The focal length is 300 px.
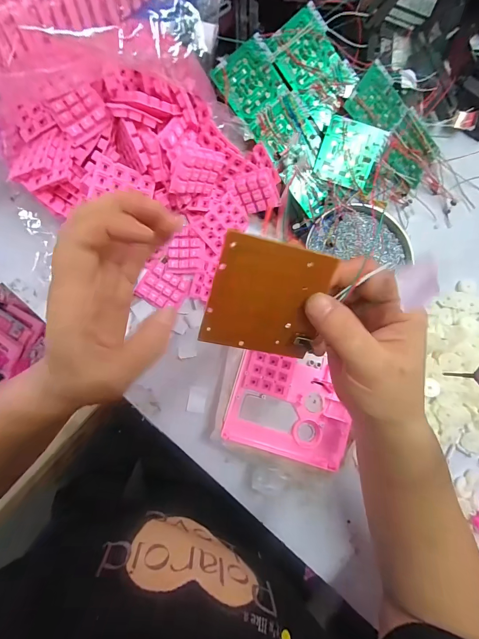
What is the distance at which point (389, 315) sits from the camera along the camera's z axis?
0.622ft

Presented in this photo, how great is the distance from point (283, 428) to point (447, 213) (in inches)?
14.30

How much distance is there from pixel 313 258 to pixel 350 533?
0.357 meters

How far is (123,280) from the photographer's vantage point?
0.220 m

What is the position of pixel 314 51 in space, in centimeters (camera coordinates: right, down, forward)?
(9.0, -32.1, 36.0)

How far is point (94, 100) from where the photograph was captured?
297 millimetres

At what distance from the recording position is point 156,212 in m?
0.188

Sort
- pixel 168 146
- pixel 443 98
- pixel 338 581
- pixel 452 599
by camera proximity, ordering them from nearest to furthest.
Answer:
pixel 452 599, pixel 168 146, pixel 338 581, pixel 443 98

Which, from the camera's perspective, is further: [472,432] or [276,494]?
[472,432]

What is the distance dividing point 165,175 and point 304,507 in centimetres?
41.3

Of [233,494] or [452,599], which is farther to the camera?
[233,494]

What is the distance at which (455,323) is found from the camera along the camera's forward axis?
0.395 metres

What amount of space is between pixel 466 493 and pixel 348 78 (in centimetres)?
52.8

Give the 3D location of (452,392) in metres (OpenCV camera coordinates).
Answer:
(0.261, 0.089, 0.377)

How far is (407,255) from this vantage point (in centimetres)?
38.7

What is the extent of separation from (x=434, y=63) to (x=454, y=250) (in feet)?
0.806

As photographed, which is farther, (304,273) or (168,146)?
(168,146)

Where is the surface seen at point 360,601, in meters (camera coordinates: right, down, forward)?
(0.134, 0.314, 0.344)

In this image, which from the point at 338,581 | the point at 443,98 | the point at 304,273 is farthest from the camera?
the point at 443,98

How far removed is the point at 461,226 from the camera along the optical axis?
41.6 centimetres

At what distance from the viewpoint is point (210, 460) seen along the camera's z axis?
36.5 centimetres

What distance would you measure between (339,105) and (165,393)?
1.353ft

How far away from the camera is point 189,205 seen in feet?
1.190
